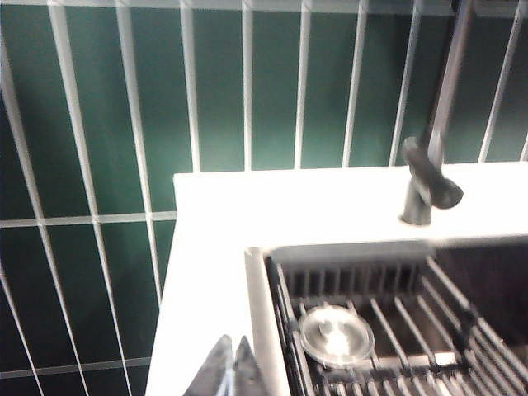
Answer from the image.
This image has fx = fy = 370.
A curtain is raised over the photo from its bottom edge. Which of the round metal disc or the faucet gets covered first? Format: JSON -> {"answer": "the round metal disc"}
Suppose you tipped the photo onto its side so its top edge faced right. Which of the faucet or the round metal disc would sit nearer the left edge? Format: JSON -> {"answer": "the round metal disc"}
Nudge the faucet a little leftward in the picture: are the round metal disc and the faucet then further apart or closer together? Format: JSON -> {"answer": "closer together"}
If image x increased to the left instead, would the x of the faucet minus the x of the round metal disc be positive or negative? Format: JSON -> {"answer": "negative"}
